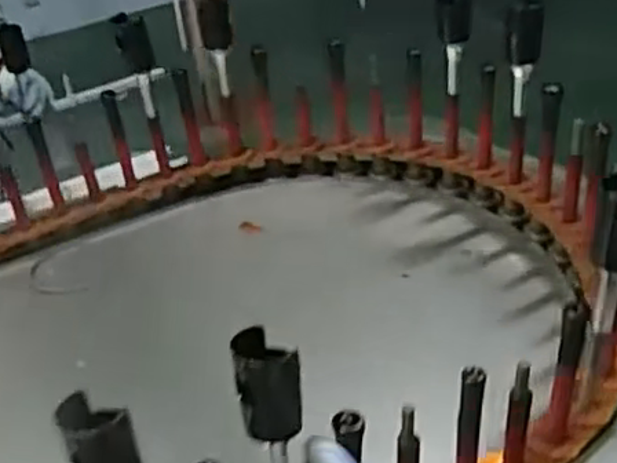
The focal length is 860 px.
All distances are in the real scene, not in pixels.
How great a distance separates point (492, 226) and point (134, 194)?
0.479 m

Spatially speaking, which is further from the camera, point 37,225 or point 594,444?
point 37,225

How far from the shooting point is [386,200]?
118.8cm

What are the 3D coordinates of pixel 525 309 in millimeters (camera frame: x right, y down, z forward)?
(231, 84, 928)

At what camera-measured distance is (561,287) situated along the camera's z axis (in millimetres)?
961

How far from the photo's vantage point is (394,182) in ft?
3.939

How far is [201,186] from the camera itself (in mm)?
1232

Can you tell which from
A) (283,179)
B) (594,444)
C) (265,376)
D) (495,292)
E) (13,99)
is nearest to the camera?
(265,376)

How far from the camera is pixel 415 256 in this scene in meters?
1.076

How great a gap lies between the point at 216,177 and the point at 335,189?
0.558ft

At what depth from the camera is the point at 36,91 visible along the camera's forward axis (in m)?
1.439

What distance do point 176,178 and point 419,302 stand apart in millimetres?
425

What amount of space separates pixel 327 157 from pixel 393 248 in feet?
0.635

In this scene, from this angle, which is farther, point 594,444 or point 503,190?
point 503,190

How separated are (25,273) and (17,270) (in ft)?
0.039

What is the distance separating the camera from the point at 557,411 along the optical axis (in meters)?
0.709

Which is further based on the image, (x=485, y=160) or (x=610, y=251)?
(x=485, y=160)

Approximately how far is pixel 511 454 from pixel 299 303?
0.348 metres

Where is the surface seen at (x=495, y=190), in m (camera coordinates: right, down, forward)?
(0.236, -0.050, 1.111)

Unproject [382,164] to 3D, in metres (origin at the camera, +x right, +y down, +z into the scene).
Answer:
(0.102, -0.092, 1.215)

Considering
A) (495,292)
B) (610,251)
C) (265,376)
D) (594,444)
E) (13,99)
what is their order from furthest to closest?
(13,99) → (495,292) → (594,444) → (610,251) → (265,376)

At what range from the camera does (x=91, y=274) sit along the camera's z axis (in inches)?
45.17

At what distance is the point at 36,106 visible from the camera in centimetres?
144.2
